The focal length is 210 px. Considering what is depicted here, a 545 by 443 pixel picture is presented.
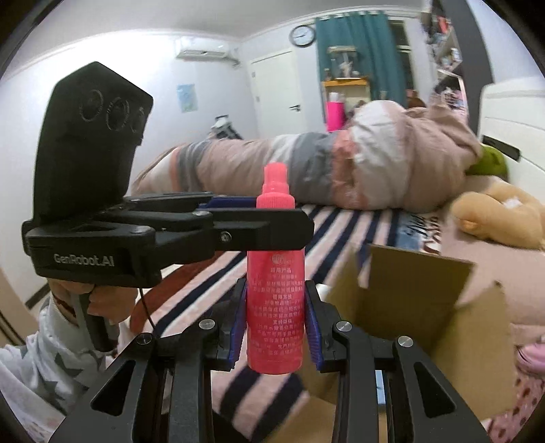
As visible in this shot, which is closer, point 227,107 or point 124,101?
point 124,101

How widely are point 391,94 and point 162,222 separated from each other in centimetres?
297.3

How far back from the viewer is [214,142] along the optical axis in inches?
32.54

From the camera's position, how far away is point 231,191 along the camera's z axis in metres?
0.829

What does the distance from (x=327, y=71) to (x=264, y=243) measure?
10.210 ft

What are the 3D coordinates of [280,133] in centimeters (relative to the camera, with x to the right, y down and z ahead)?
(13.9, -165.7, 324.3)

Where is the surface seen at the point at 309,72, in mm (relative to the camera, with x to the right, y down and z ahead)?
(552, -2379, 2413)

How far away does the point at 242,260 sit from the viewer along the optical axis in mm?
488

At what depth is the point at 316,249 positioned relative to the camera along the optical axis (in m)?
0.489

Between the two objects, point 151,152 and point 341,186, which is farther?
point 151,152

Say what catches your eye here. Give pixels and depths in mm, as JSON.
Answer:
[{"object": "rolled duvet", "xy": [324, 170], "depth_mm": 638}, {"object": "open cardboard box", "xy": [419, 307], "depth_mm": 204}, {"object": "pink spray bottle", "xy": [275, 300], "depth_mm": 93}]

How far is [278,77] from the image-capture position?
8.800 feet

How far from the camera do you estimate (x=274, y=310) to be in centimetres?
9.2

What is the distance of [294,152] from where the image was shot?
26.32 inches

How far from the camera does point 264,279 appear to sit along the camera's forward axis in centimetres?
9.5

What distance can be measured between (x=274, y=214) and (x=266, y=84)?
3.694 metres

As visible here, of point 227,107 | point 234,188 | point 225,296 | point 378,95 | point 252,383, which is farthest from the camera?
point 227,107

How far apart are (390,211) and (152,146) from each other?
2514 mm
